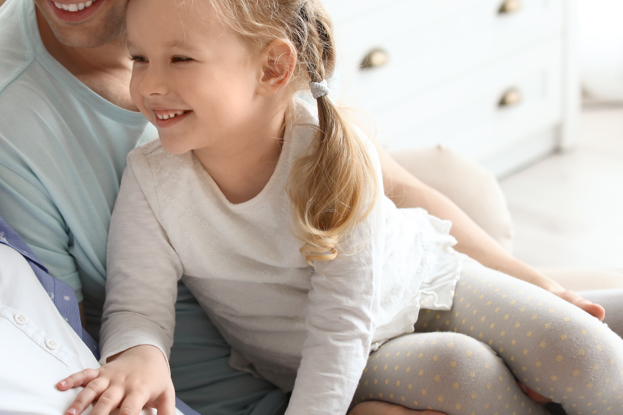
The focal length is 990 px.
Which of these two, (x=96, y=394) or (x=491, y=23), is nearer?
(x=96, y=394)

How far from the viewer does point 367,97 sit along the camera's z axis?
8.95 feet

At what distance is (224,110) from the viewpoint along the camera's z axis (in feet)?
3.98

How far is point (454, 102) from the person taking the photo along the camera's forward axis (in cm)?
298

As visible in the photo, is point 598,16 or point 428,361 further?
point 598,16

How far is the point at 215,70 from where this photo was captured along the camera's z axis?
1.19m

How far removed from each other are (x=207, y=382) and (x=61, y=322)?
0.32 metres

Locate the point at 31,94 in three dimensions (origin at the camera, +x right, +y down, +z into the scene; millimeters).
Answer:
(-356, -144, 1245)

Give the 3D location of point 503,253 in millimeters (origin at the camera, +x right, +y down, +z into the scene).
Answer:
(290, 70, 1547)

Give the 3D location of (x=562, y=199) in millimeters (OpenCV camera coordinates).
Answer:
(757, -23, 3098)

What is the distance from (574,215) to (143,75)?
80.3 inches

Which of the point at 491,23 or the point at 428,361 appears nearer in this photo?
the point at 428,361

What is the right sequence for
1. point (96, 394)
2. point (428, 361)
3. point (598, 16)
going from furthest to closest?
point (598, 16), point (428, 361), point (96, 394)

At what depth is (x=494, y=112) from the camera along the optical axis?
10.3 feet

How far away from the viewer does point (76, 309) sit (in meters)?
1.20

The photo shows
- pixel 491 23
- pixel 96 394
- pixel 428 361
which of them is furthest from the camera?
pixel 491 23

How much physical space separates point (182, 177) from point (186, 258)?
11cm

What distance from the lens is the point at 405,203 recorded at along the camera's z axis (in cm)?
155

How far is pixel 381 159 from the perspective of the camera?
153cm

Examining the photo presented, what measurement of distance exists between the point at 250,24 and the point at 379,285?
1.20ft

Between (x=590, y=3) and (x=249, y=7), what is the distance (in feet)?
8.95

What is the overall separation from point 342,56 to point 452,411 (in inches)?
20.6

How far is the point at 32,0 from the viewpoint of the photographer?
4.35ft
